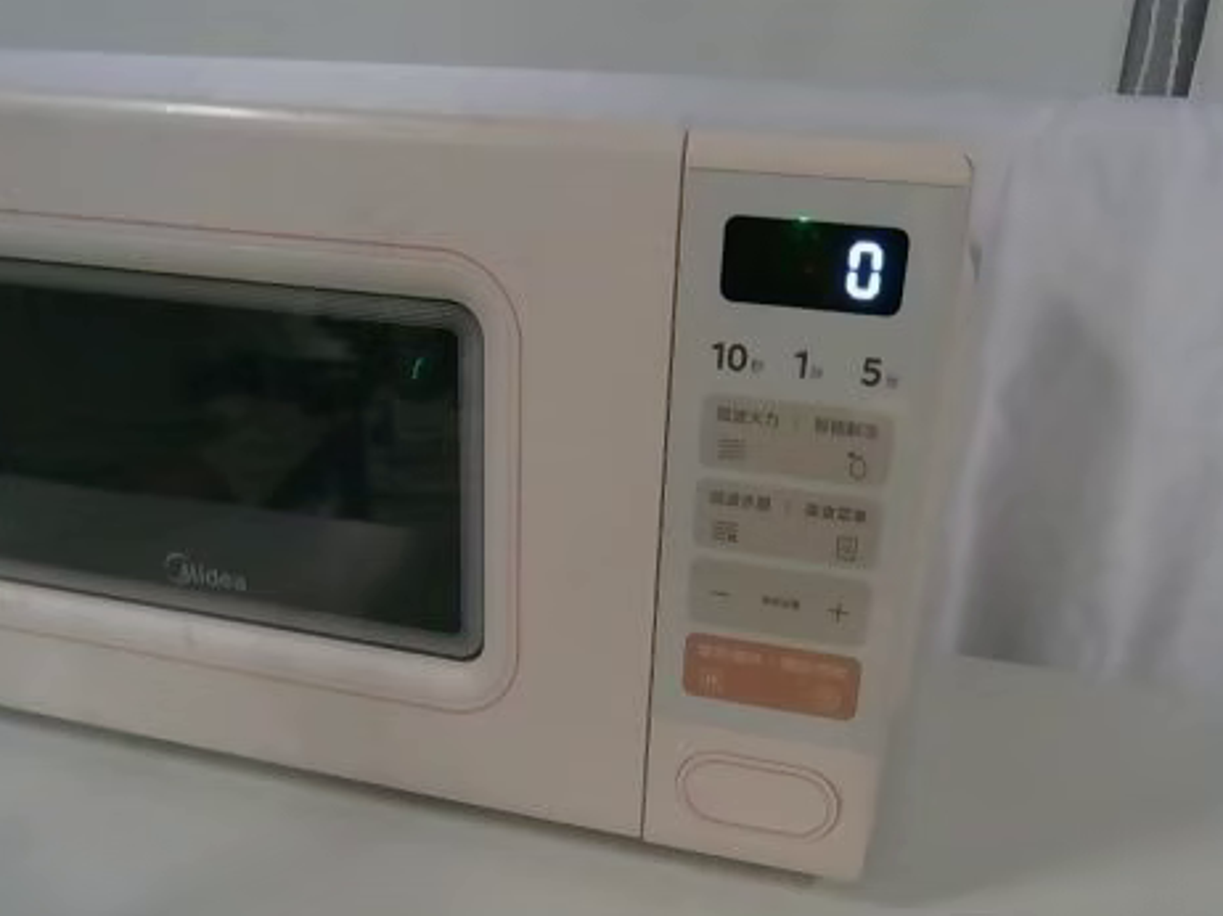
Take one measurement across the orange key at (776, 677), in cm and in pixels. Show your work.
Actual span ≈ 5.8 cm
Endpoints: (683, 662), (855, 690)
Span in pixels = √((855 − 683)² + (690 − 662)²) = 174 px
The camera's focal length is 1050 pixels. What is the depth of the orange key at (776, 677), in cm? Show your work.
Depth = focal length × actual span / span in pixels = 1050 × 5.8 / 174 = 35.0 cm
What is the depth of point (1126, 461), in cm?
62.3
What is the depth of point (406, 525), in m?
0.364
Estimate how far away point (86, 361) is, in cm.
36.5
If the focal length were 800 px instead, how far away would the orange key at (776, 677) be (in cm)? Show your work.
Depth = focal length × actual span / span in pixels = 800 × 5.8 / 174 = 26.7 cm
